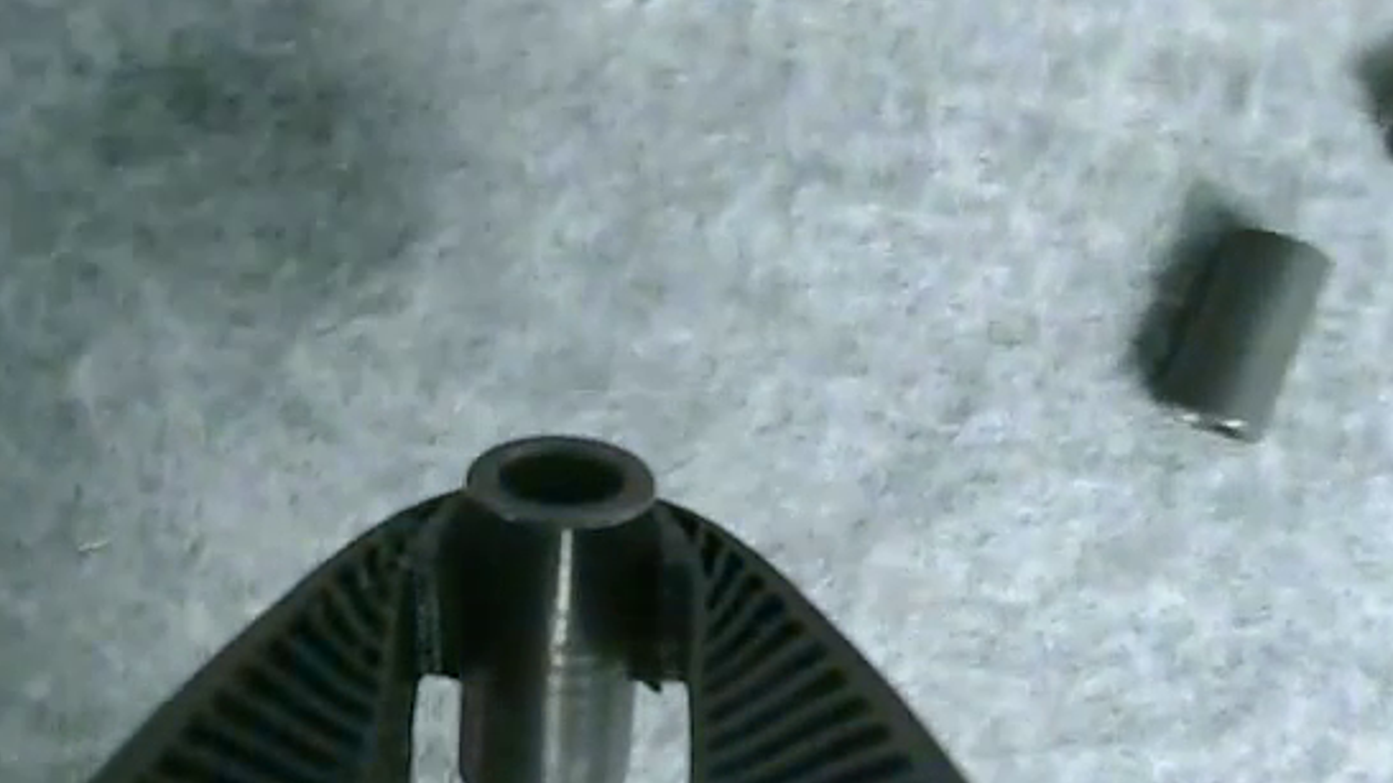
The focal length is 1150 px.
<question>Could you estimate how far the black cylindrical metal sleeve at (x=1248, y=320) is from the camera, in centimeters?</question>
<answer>19.2 centimeters.</answer>
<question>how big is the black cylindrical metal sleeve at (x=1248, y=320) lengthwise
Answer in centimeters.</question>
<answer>3.4 centimeters.</answer>
